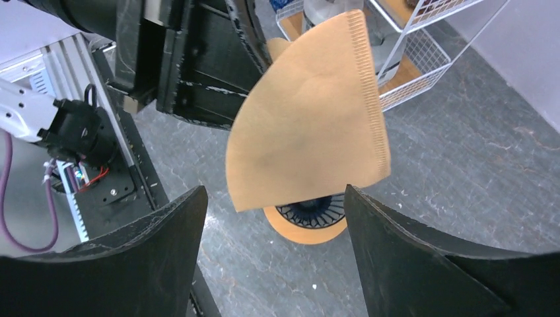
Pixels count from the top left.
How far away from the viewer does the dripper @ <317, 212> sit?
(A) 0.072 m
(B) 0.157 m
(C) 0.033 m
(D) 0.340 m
(D) 0.340 m
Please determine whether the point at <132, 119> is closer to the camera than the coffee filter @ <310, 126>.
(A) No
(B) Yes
(A) No
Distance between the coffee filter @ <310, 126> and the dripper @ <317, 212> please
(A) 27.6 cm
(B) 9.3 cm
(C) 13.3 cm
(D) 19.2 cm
(D) 19.2 cm
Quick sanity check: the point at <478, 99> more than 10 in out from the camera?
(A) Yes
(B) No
(A) Yes
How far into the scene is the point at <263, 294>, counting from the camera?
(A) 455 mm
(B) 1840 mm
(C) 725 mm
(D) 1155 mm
(A) 455 mm
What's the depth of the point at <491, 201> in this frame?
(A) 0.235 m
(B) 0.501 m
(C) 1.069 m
(B) 0.501 m
